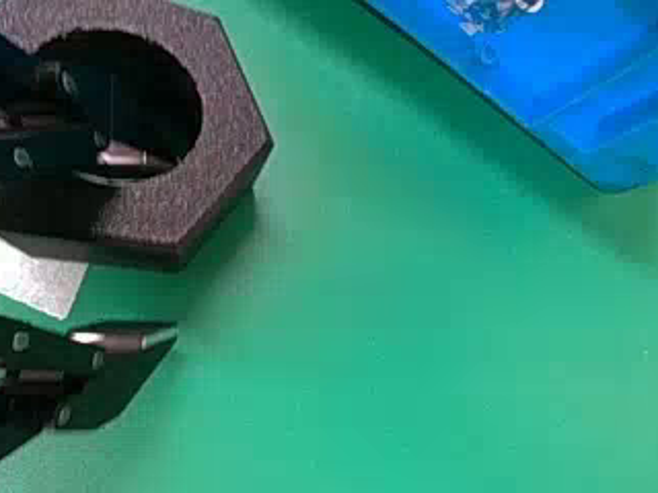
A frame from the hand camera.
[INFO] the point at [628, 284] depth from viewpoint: 264 millimetres
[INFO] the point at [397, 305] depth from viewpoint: 216 millimetres
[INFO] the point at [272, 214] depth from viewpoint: 205 millimetres
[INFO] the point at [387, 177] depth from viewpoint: 227 millimetres
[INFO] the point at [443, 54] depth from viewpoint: 234 millimetres
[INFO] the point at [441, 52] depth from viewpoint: 234 millimetres
